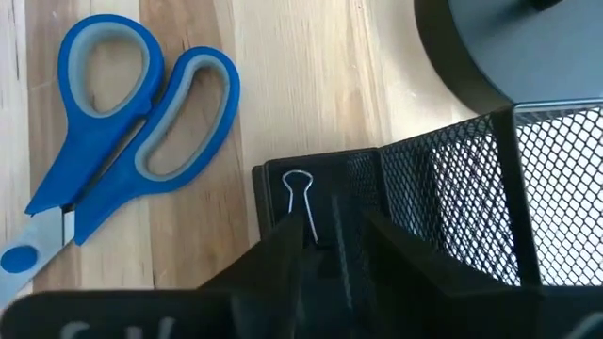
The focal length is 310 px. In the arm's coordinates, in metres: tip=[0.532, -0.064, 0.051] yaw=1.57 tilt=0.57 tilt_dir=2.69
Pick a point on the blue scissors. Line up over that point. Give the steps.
Blue scissors: pixel (70, 207)
Spot straight below the gripper: (294, 220)
Gap right in the image ≈ -0.099 m
Gap up in the image ≈ 0.005 m
Image right, in the arm's axes = (cos(yaw), sin(yaw)) = (cos(1.57), sin(1.57)) = (0.001, 1.000)
Image up, in the arm's axes = (-sin(yaw), cos(yaw)) = (-1.000, 0.001)
Move = gap right * image right + gap up * image up = -0.099 * (0.001, 1.000) + 0.005 * (-1.000, 0.001) = (-0.005, -0.099) m
Target = tip + move = (0.532, -0.064) + (-0.005, -0.099) = (0.527, -0.163) m
Length of the move = sqrt((-0.005)^2 + (-0.099)^2) = 0.099 m
Lined up before the move (within 0.02 m)? 0.099 >= 0.02, so no
